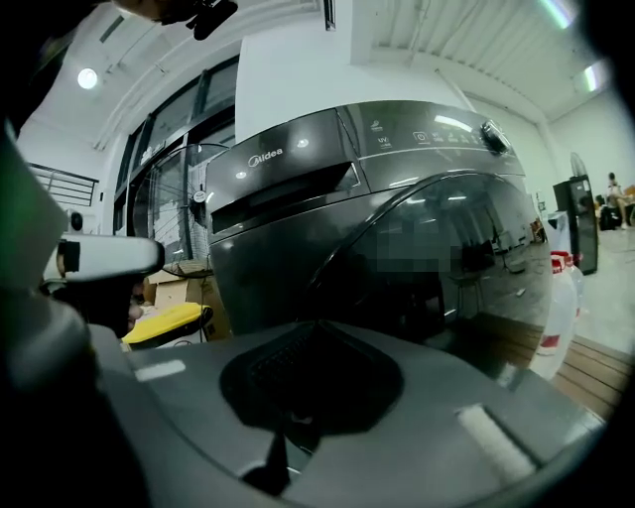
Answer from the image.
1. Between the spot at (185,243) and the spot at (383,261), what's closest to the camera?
spot at (383,261)
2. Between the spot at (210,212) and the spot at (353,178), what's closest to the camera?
spot at (353,178)
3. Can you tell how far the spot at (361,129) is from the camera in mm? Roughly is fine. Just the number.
141
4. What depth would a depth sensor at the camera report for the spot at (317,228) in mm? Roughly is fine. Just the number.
148
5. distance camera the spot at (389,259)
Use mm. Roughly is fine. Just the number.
145
